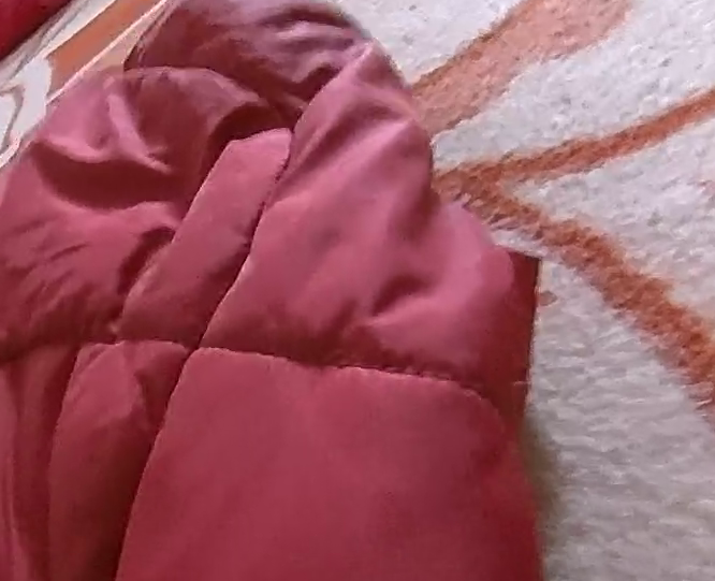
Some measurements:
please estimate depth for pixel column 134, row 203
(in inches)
6 inches.
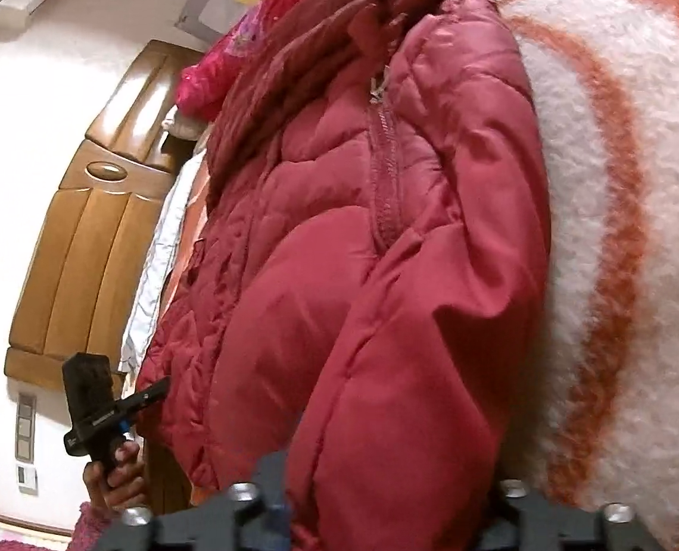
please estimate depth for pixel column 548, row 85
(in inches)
5 inches.
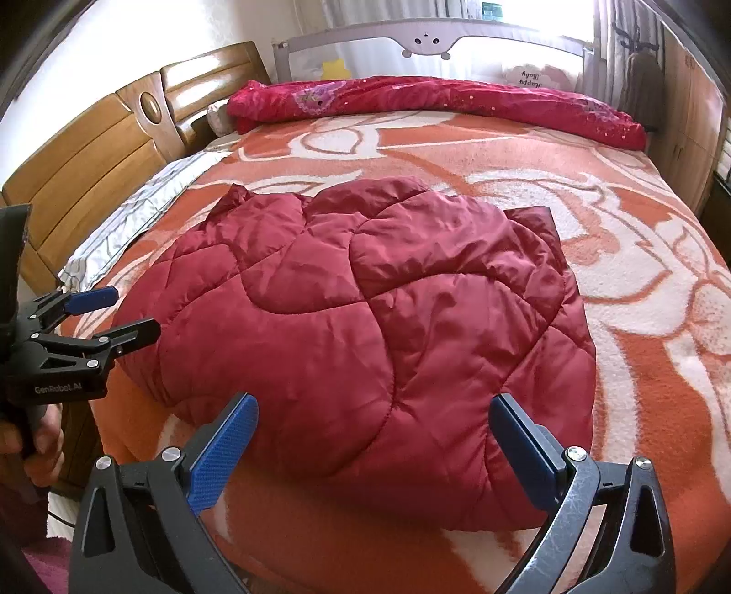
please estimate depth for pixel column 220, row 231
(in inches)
12 inches.
